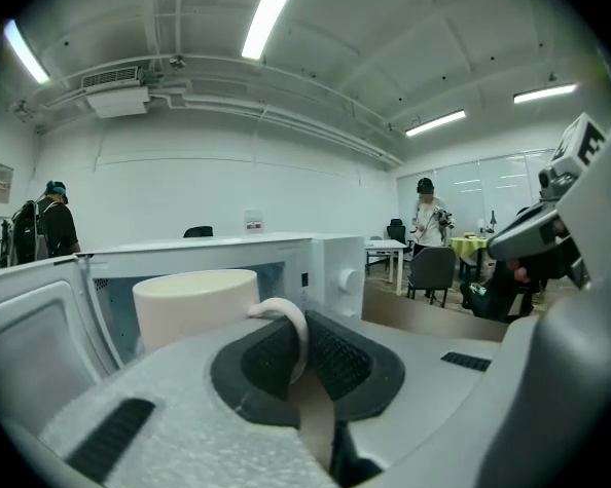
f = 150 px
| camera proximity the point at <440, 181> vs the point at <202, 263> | the point at <202, 263> |
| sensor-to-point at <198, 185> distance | 6 ft |
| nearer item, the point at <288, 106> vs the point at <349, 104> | the point at <288, 106> |
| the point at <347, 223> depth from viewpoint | 11 ft |
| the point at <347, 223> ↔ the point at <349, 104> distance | 8 ft |
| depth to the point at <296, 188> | 9 ft |
